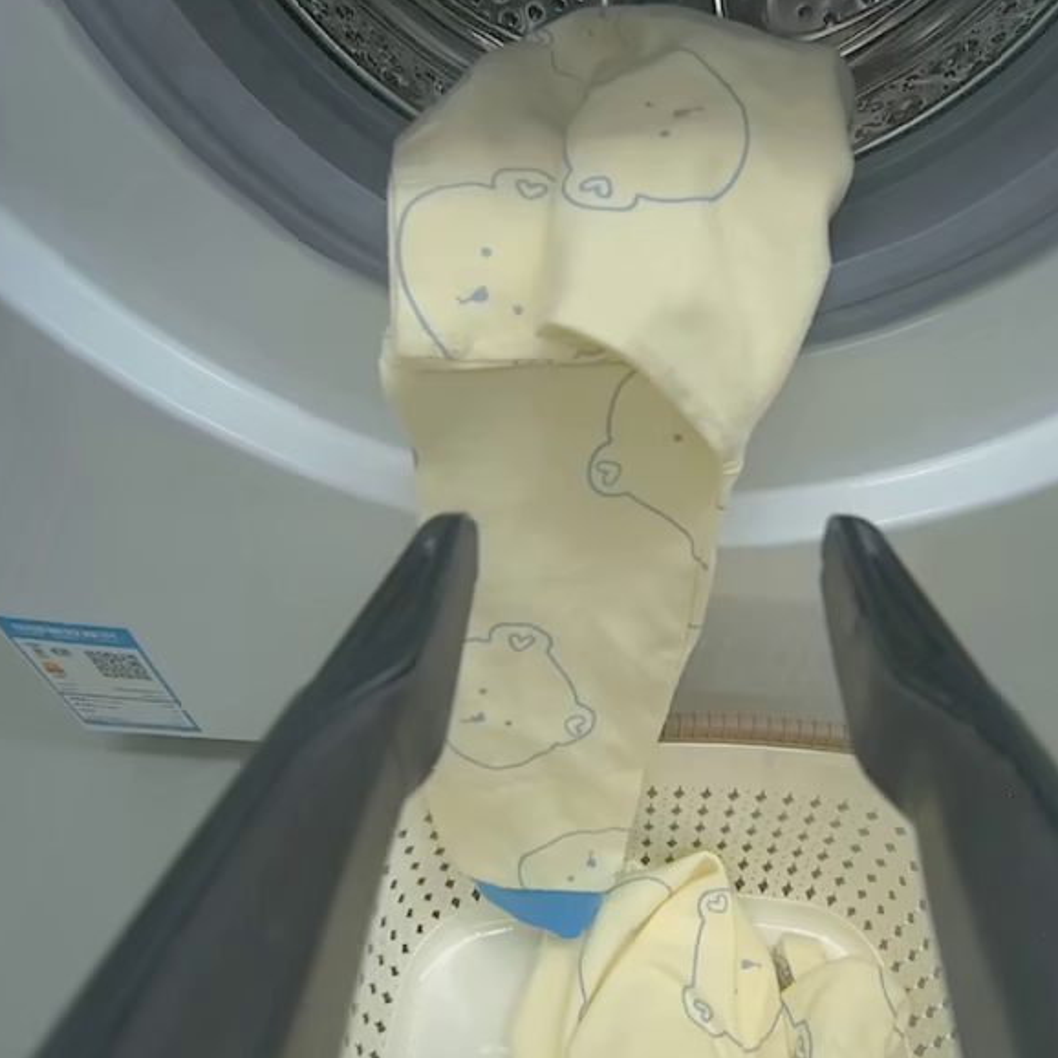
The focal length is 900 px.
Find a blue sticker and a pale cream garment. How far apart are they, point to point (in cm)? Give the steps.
Blue sticker: pixel (92, 663), depth ≈ 40.3 cm
Pale cream garment: pixel (661, 1011), depth ≈ 38.7 cm
Offset in the image plane ≈ 29.9 cm
Depth offset = 40.3 - 38.7 = 1.6 cm
Distance = √(offset in the image plane² + depth offset²) = √(29.9² + 1.6²) = 29.9 cm
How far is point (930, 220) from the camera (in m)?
0.262
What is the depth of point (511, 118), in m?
0.273
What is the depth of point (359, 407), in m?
0.307
